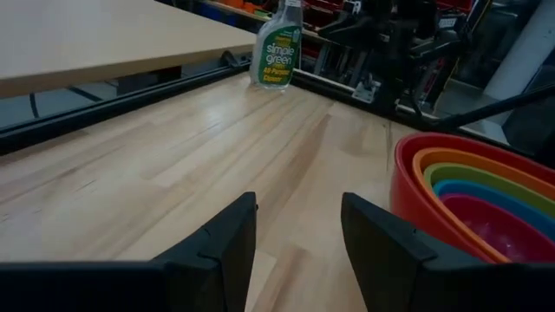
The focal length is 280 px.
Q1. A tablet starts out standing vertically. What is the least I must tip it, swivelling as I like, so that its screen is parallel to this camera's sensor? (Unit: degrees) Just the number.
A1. 30

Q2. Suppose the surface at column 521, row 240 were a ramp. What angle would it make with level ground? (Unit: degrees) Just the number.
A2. 42

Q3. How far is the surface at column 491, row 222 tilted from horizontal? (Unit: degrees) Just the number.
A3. 31

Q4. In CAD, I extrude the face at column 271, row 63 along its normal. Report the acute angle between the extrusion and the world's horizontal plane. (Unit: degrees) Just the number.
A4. 3

